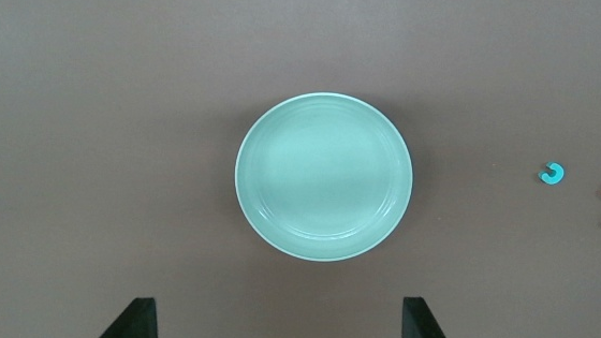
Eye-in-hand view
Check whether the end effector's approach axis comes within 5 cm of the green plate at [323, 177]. yes
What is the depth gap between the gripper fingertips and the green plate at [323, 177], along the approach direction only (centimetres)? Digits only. 32.1
